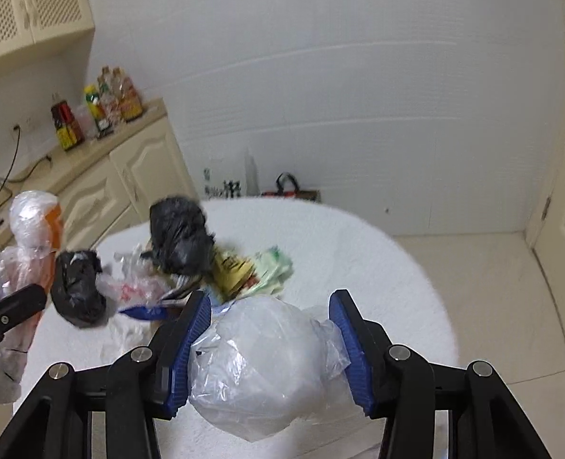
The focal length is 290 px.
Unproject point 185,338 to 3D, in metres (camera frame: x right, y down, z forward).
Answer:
(-0.030, 0.035, 0.084)

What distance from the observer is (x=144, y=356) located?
0.236ft

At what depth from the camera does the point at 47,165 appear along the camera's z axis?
94.9 cm

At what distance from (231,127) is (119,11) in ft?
2.548

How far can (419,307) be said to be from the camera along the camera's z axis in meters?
0.267

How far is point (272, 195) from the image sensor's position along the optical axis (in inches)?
50.74

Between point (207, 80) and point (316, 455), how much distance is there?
1.205 meters

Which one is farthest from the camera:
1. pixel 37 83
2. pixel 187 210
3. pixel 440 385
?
pixel 37 83

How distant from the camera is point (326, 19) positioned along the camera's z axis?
2.669ft

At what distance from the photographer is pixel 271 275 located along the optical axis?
32.3cm

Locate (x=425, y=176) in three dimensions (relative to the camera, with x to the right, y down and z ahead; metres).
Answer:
(0.600, -0.218, 1.108)

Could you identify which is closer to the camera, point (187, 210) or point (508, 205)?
point (187, 210)

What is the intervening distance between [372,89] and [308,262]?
0.858m

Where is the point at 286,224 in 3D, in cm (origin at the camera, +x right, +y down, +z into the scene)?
(0.5, -0.7, 42.1)

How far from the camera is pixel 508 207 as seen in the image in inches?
42.51

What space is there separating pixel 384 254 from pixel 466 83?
93.1 cm

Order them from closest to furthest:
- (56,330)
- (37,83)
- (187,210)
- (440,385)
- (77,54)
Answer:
1. (440,385)
2. (187,210)
3. (56,330)
4. (37,83)
5. (77,54)

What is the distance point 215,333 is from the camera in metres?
0.090

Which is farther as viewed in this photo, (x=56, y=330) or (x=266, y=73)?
(x=266, y=73)

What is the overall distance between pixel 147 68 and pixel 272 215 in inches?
42.04

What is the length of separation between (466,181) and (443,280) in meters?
0.432

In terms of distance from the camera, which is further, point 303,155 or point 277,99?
point 303,155

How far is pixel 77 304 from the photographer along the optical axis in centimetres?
29.2
